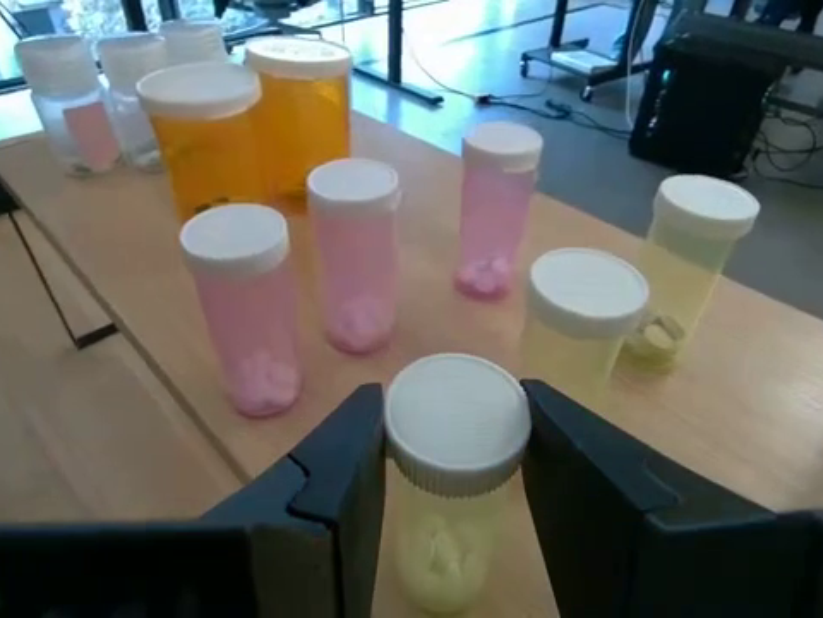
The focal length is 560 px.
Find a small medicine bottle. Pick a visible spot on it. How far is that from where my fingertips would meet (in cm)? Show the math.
Where the fingertips would meet: at (458, 407), depth ≈ 10.9 cm
Small medicine bottle: at (703, 206), depth ≈ 15.2 cm
Ahead = object depth - fingertip depth = 15.2 - 10.9 = 4.3 cm
Right of the fingertips ≈ 7.2 cm
Down from the fingertips ≈ -4.8 cm
Distance = √(ahead² + right² + down²) = √(4.3² + 7.2² + (-4.8)²) = 9.7 cm
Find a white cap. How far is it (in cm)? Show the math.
Pixel: (455, 400)
Opposite edges: (457, 354), (457, 495)
Size in pixels = 495 - 354 = 141 px
True size ≈ 2.6 cm
Distance from the camera = focal length · true size / size in pixels = 560 · 2.6 / 141 = 10.3 cm
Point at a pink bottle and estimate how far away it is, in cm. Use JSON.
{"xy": [234, 239], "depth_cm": 13.5}
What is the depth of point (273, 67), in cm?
21.7
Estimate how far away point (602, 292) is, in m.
0.12
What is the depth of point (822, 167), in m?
2.52
